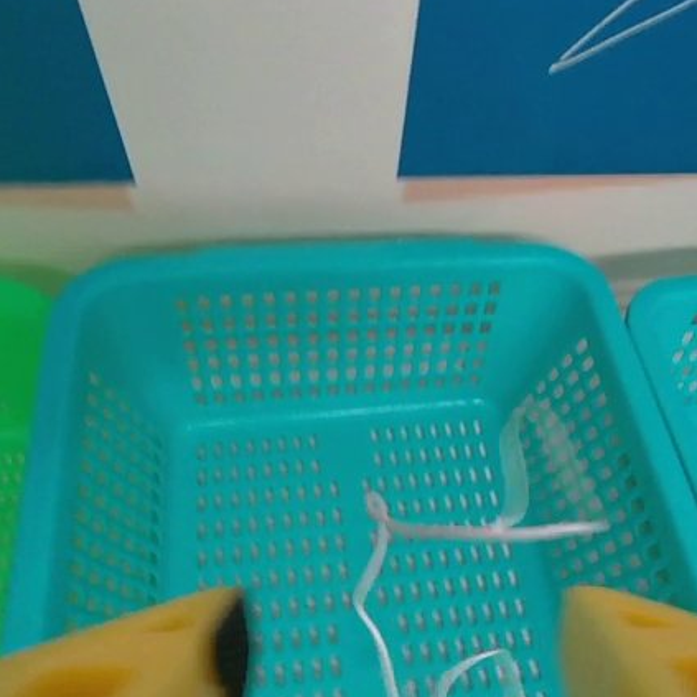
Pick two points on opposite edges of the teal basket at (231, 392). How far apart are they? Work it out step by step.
True size ≈ 26.0 cm
Edge pixels: (23, 507), (694, 507)
Size in the image = 694 - 23 = 671 px
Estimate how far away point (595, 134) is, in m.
0.309
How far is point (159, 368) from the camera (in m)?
0.331
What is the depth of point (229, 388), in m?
0.356
